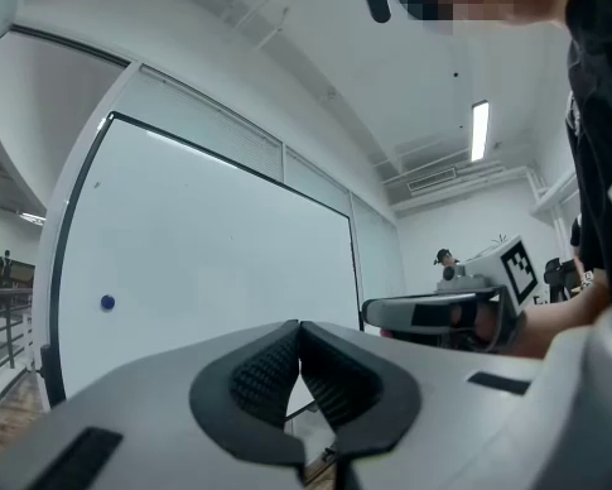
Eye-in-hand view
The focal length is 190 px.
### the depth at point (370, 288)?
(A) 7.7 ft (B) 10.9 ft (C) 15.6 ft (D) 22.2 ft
A

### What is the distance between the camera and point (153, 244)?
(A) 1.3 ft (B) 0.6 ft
A

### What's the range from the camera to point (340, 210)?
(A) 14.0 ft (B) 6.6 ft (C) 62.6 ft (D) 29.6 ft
B

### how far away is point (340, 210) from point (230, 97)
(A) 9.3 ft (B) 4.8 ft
B

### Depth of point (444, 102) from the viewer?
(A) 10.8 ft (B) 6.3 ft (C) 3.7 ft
B

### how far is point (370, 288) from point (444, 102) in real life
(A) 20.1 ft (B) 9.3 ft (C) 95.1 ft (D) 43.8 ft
B

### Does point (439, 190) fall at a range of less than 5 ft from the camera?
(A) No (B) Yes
A

